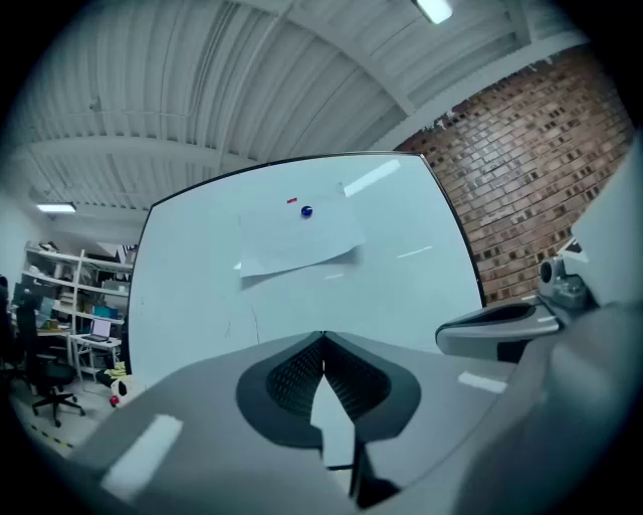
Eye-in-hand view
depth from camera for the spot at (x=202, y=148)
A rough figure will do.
1183 mm
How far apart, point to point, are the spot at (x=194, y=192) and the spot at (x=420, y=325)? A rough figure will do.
847 mm
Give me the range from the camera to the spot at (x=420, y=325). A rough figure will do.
297 mm
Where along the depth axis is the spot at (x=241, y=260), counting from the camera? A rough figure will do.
358 mm
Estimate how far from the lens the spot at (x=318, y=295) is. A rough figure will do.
325 mm
